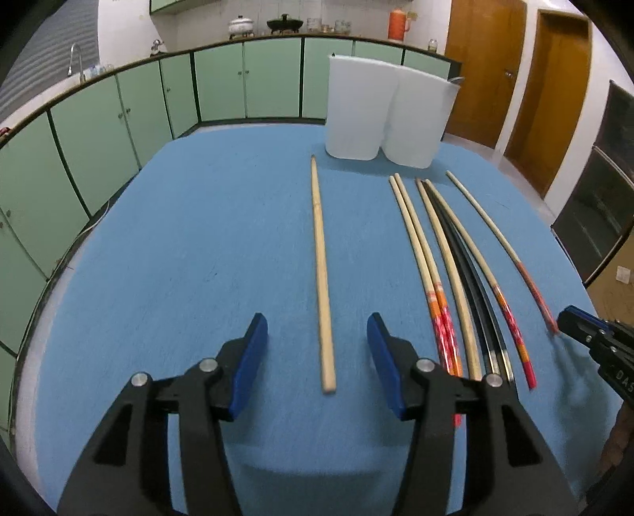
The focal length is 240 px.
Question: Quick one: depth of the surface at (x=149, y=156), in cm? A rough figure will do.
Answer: That's 123cm.

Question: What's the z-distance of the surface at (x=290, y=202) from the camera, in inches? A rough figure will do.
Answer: Looks like 8in.

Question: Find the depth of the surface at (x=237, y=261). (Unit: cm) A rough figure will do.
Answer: Around 16cm.

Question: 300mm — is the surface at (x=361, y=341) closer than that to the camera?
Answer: yep

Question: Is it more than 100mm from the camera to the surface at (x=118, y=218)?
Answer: yep

